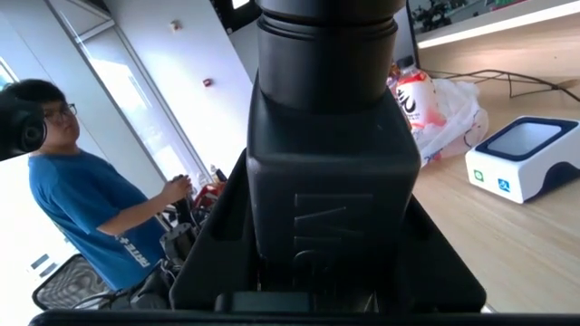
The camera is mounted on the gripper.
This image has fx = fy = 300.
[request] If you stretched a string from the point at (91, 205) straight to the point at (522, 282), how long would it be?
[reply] 116.6 centimetres
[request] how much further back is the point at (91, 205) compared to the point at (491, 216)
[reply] 62.9 centimetres
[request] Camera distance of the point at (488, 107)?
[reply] 66.8 centimetres
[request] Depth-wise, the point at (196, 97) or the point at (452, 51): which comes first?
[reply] the point at (452, 51)
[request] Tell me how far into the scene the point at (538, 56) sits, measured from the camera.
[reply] 65.6 centimetres
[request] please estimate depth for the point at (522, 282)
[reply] 29.4 centimetres
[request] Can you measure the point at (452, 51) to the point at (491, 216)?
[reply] 72.8 centimetres
